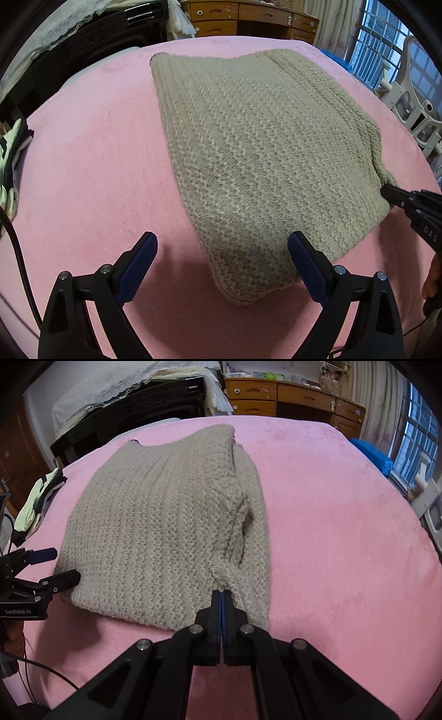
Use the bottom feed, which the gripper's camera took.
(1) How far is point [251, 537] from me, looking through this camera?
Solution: Its depth is about 15.4 cm.
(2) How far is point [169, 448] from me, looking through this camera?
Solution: Its depth is about 22.7 cm.
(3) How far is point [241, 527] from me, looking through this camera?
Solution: Its depth is about 14.0 cm.
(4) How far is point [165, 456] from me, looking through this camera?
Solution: Its depth is about 20.5 cm.
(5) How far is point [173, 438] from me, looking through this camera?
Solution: Its depth is about 37.1 cm.
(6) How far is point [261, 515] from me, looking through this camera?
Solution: Its depth is about 16.7 cm.
